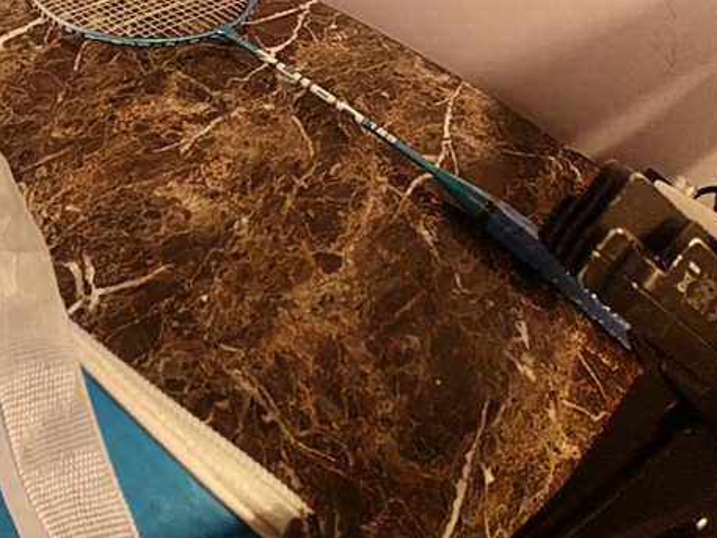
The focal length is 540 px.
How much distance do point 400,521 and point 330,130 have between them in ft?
0.892

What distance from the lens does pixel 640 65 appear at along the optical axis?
47.8 centimetres

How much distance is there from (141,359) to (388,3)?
19.09 inches

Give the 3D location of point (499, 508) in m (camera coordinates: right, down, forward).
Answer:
(0.078, 0.128, 0.265)

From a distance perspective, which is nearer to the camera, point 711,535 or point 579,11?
point 711,535

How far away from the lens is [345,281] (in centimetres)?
31.5

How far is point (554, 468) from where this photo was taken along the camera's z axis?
291 mm

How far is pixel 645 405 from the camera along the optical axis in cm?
14.2

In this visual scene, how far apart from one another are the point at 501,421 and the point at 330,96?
0.258 meters

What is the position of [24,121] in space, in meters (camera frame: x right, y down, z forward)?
(-0.219, -0.097, 0.297)

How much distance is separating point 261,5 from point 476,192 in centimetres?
28.3

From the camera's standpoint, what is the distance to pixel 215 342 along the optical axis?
0.869ft

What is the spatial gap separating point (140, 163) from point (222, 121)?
7.2cm

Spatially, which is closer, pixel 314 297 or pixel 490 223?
pixel 314 297

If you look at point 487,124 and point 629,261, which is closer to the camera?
point 629,261

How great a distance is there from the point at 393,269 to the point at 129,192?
0.548ft

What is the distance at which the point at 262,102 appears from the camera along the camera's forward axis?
38.3cm

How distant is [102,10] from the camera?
384mm

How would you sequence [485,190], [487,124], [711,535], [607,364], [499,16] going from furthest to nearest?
[499,16] → [487,124] → [485,190] → [607,364] → [711,535]

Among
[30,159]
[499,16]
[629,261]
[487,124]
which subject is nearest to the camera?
[629,261]

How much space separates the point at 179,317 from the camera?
26.5 centimetres

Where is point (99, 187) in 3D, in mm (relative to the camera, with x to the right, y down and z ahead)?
(-153, -48, 292)

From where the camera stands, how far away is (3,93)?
1.001ft
